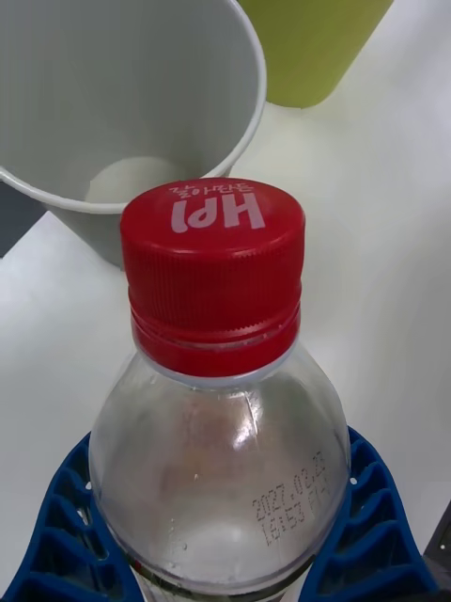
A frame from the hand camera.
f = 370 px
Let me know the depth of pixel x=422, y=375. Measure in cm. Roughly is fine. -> about 46 cm
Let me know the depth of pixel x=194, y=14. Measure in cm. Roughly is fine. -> about 29 cm
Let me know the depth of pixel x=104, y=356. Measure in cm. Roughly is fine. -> about 42 cm
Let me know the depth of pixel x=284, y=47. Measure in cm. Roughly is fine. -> about 42 cm
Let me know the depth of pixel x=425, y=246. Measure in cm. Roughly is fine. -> about 49 cm
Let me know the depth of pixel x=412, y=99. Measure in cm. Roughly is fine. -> about 54 cm
